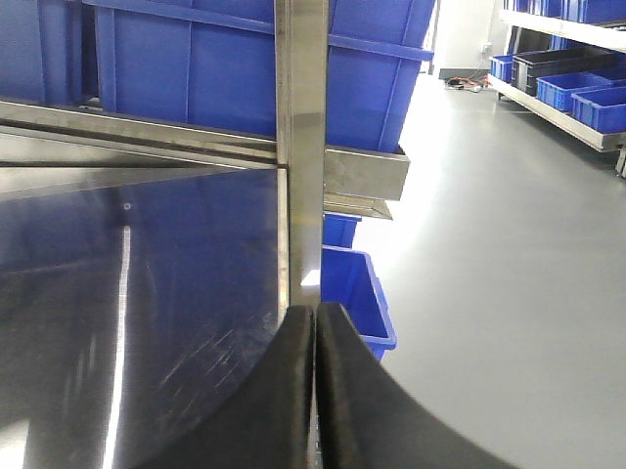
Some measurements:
**Question:** Tell me the distance between the camera and point (41, 83).
**Answer:** Approximately 68.6 centimetres.

**Question:** Tell me the distance between the camera and point (141, 14).
**Answer:** Approximately 64.8 centimetres.

**Question:** Tell me the distance between the camera and point (447, 321).
**Answer:** Approximately 163.1 centimetres.

**Question:** Tell me the distance between the camera and point (143, 36).
**Answer:** Approximately 66.4 centimetres.

**Question:** Tell me the distance between the camera and point (152, 136).
**Answer:** Approximately 67.8 centimetres.

**Question:** Tell me the distance between the camera and point (445, 329).
**Answer:** Approximately 159.5 centimetres.

